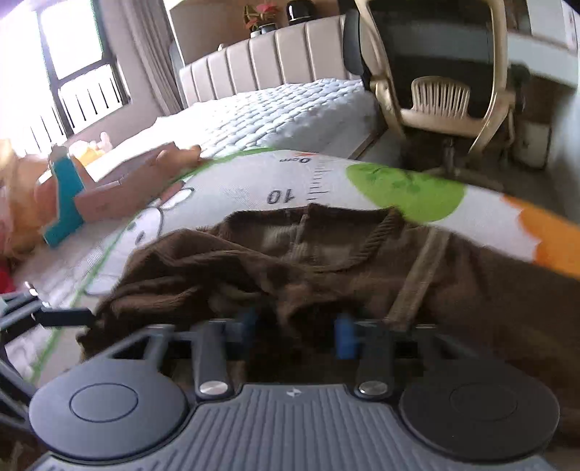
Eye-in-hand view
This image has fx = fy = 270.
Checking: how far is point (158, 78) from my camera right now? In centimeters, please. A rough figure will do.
Maybe 203 centimeters.

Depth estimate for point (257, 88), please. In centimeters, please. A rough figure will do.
It's 137 centimeters away.

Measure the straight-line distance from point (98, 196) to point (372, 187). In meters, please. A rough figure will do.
That's roughly 0.49 meters.

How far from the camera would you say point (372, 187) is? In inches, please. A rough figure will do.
10 inches from the camera.

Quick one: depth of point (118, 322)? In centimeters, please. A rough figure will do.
About 14 centimeters from the camera.

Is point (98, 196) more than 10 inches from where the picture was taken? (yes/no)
yes

